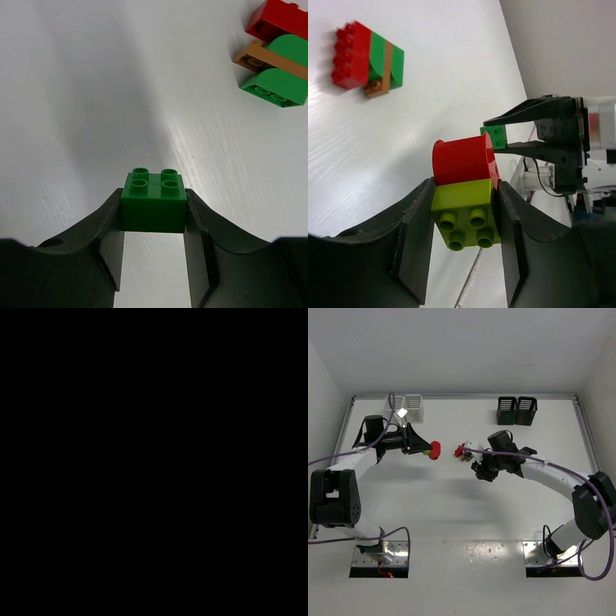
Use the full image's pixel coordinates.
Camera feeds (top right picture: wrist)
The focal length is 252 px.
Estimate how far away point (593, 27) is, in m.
0.70
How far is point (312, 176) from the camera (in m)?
0.24
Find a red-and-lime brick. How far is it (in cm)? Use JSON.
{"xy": [464, 192], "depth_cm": 12.9}
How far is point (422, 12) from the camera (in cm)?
39.9
